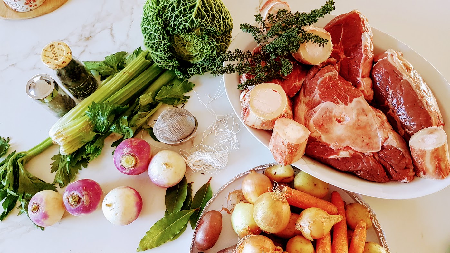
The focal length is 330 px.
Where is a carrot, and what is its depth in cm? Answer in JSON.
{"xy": [308, 201], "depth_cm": 52.4}
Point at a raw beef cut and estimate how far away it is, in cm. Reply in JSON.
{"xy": [349, 128], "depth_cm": 52.1}
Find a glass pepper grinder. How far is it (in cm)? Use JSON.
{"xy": [69, 70], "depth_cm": 57.6}
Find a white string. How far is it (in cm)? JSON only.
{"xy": [219, 141], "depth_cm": 62.5}
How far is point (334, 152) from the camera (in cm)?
52.2
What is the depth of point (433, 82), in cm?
57.4
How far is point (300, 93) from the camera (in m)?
0.567
